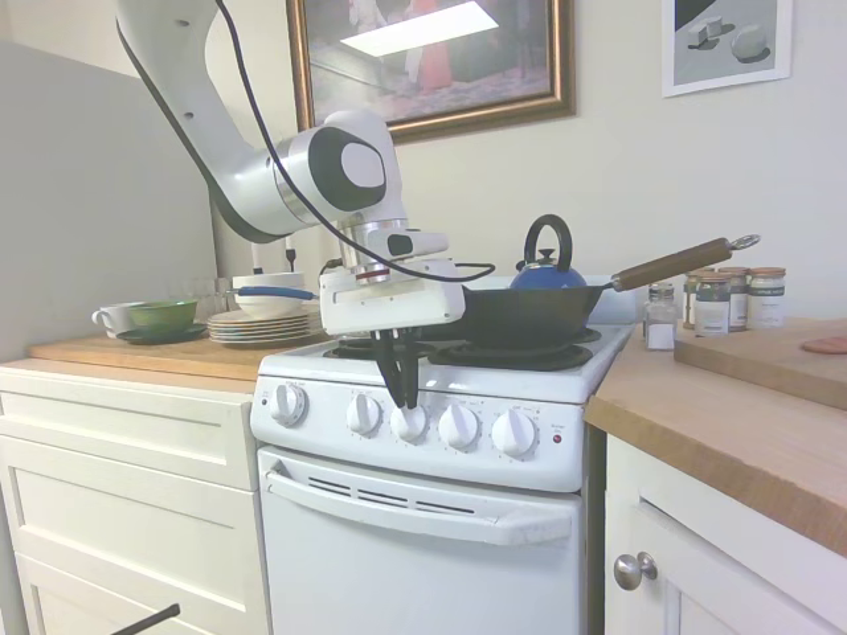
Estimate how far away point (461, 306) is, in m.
0.588
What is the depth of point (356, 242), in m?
0.596
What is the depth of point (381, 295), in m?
0.621
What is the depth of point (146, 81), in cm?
49.1
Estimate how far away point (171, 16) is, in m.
0.425
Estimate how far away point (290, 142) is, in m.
0.521
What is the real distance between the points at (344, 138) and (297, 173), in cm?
5.9
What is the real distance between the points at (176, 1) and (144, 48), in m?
0.064
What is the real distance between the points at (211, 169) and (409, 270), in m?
0.232
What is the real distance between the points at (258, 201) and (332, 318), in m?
0.186
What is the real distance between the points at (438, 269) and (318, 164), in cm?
16.5
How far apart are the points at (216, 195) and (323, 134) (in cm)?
14.1
